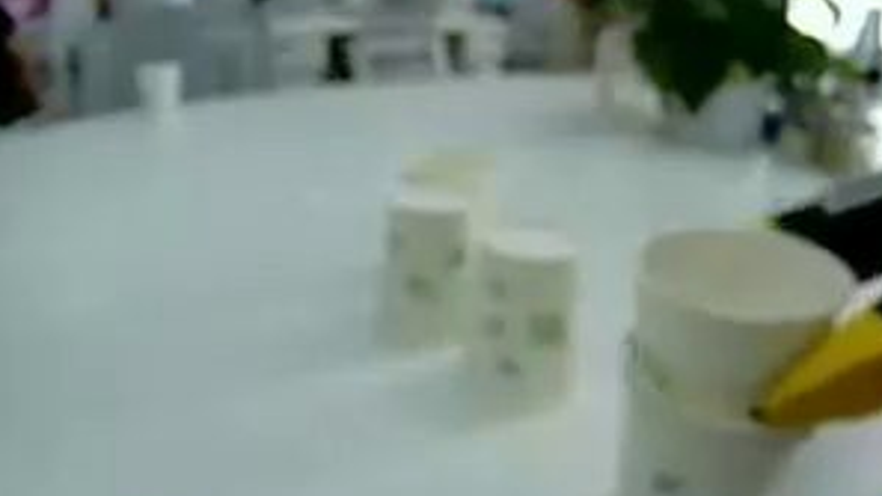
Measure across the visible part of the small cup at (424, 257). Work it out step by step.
Real size ≈ 9.0 cm
Opposite edges: (420, 347), (428, 192)
Apparent size = √((428 - 420)² + (347 - 192)²) = 155 px
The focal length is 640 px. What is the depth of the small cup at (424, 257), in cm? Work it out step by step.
Depth = focal length · real size / apparent size = 640 · 9.0 / 155 = 37.2 cm
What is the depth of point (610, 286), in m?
0.46
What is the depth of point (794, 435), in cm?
18.7
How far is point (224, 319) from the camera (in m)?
0.38
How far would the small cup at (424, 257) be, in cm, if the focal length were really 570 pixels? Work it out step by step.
Depth = focal length · real size / apparent size = 570 · 9.0 / 155 = 33.1 cm
